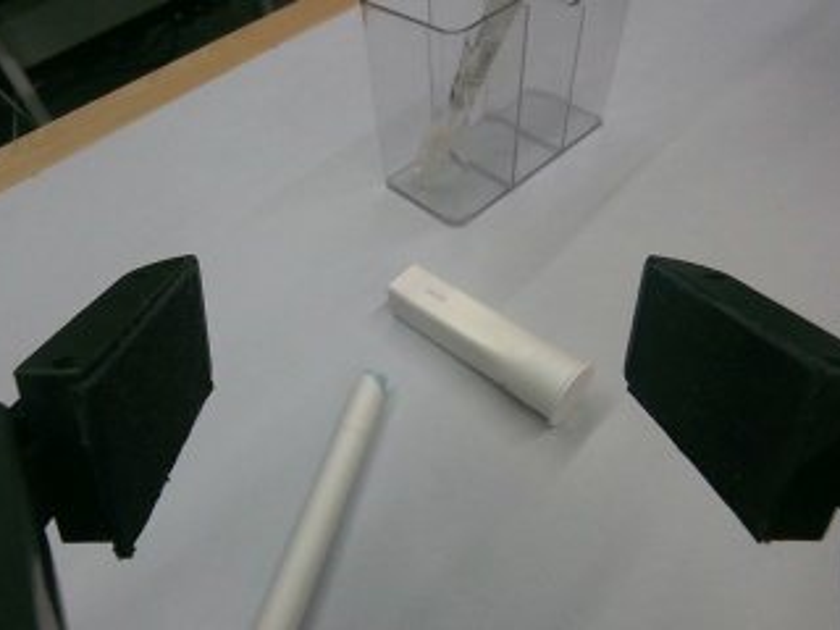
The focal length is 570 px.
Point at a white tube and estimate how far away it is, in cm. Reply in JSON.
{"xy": [547, 376], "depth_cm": 21.0}
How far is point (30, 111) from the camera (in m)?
1.517
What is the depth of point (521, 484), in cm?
20.9
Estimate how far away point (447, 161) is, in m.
0.270
